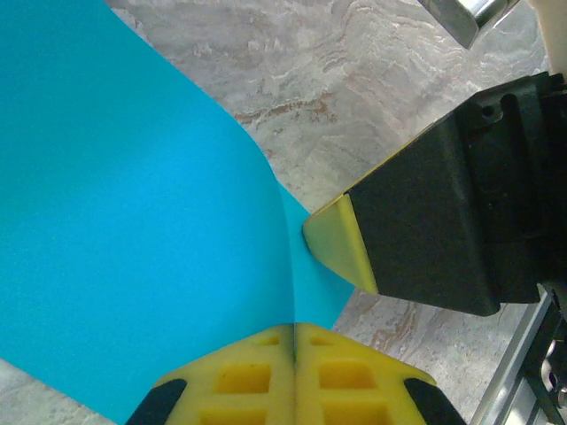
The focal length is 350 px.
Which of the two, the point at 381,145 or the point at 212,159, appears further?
the point at 381,145

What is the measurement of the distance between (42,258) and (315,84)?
124 millimetres

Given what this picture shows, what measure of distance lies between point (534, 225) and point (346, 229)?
0.053 m

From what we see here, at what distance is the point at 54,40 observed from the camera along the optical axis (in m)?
0.106

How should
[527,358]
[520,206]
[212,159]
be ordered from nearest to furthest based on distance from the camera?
[520,206] < [212,159] < [527,358]

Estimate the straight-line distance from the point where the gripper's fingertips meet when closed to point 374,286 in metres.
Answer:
0.036

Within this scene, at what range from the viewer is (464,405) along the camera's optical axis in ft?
0.634

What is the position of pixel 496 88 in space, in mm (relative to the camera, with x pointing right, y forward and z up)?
(56, 93, 33)

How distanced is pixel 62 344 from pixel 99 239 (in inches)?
1.27

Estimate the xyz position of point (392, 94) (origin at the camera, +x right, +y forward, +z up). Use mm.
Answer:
(55, 182, 62)

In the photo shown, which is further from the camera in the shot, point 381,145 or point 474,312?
point 381,145

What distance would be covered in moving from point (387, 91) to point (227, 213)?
0.362 feet

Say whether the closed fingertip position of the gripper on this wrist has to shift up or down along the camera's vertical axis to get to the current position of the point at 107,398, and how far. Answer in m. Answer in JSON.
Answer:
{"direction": "down", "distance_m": 0.023}

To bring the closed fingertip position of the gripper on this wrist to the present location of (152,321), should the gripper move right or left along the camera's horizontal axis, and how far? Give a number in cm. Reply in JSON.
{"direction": "left", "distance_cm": 4.6}

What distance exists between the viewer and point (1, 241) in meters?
0.096

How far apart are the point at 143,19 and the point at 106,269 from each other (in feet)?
0.284

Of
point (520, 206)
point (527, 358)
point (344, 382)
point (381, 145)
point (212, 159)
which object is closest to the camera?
point (344, 382)

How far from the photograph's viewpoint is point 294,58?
0.152 m

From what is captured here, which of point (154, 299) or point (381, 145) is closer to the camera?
point (154, 299)

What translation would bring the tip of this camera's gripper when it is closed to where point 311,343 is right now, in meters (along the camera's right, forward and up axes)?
(0.004, -0.014, 0.006)

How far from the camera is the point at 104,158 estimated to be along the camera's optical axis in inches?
4.38

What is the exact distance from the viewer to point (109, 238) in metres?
0.110

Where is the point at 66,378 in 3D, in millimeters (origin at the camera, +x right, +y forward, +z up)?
(-65, 101, -49)

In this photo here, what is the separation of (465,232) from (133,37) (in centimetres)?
12.4

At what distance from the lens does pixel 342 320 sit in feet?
0.507

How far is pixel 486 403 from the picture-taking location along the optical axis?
20.4 cm

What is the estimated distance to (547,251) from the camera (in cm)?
9.6
